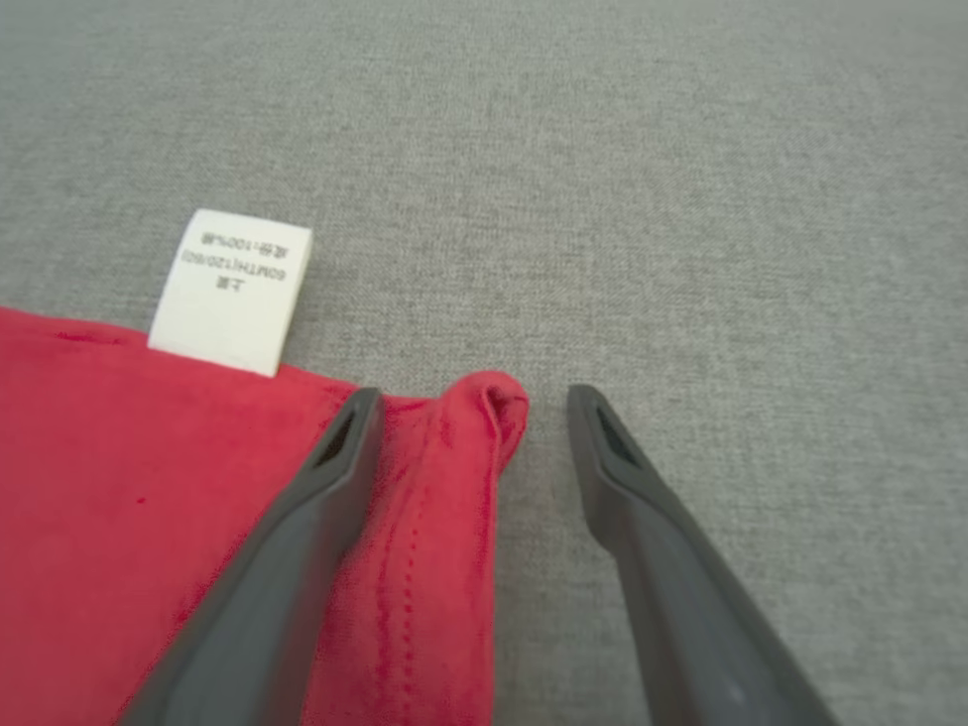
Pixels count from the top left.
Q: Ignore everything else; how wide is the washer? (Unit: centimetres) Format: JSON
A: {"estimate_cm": null}
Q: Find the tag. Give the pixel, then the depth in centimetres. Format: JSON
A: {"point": [231, 292], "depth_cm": 10.2}
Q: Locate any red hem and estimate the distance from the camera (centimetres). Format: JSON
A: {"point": [437, 566], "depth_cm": 8.0}
